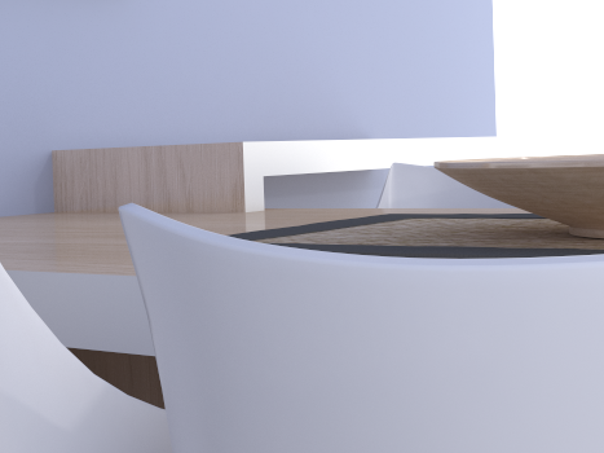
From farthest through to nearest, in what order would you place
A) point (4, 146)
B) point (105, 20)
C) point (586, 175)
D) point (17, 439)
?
point (105, 20)
point (4, 146)
point (586, 175)
point (17, 439)

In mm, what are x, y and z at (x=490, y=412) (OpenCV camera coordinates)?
(77, 76, 486)

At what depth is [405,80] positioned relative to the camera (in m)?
3.48

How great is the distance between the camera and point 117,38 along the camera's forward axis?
2.38 meters

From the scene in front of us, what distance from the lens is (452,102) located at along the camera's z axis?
3.76m

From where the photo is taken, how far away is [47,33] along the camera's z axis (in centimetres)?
221

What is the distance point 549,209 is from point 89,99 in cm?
137

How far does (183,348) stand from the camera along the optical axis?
617mm

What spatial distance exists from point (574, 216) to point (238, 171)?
3.02ft

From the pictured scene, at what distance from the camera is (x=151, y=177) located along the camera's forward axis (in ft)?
6.85

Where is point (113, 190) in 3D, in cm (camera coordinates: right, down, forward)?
(-36, -7, 214)

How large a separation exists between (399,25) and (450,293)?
3.04 m

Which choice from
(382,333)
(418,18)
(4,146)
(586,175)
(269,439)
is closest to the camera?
(382,333)

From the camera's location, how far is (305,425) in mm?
547

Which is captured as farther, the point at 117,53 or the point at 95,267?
the point at 117,53

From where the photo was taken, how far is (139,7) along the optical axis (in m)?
2.44

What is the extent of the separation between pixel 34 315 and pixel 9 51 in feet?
4.74

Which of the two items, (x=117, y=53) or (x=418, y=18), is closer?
(x=117, y=53)

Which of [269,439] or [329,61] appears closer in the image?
[269,439]

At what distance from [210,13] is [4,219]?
0.87 meters

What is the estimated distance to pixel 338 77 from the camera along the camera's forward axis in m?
3.15

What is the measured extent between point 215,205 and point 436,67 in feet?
5.92

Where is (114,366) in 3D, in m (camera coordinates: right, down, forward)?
(-0.36, 0.27, 2.17)
